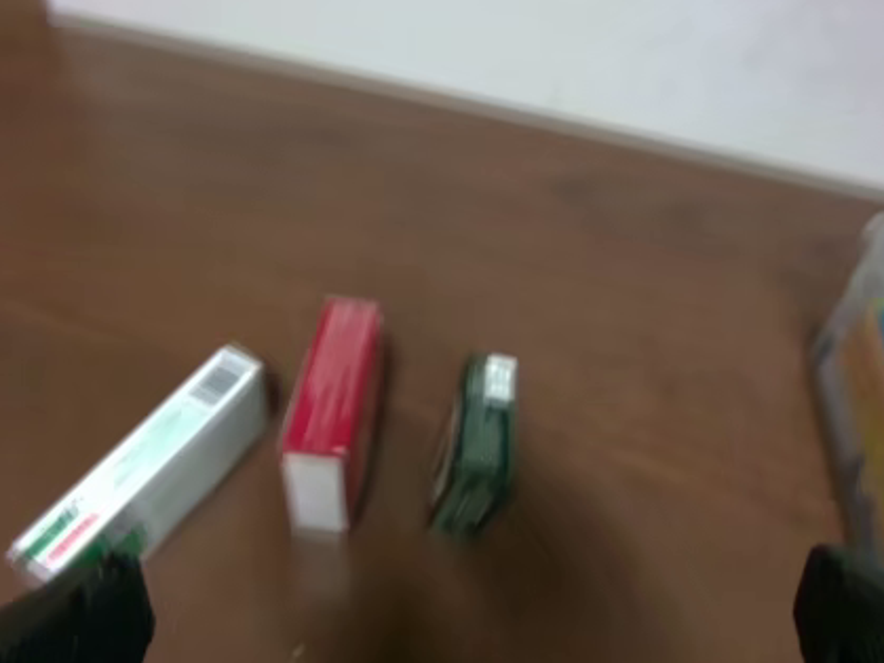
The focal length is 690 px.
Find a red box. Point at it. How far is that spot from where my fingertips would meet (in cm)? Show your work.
Where the fingertips would meet: pixel (451, 585), depth ≈ 9.5 cm
Red box: pixel (332, 410), depth ≈ 29.1 cm
Ahead = object depth − fingertip depth = 29.1 − 9.5 = 19.6 cm
Right of the fingertips ≈ -5.2 cm
Down from the fingertips ≈ -0.5 cm
Total distance = √(ahead² + right² + down²) = √(19.6² + (-5.2)² + (-0.5)²) = 20.3 cm
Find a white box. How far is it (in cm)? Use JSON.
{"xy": [178, 455], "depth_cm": 29.7}
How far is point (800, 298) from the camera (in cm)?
47.3
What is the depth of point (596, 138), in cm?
58.7
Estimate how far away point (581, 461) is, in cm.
37.1
